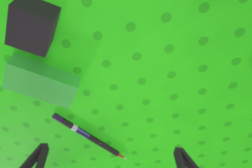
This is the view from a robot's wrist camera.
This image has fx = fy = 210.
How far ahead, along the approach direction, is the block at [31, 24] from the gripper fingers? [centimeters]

about 9.1 cm

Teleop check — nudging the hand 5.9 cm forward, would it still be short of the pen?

yes

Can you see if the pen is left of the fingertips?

yes

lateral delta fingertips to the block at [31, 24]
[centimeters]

left by 6.5 cm

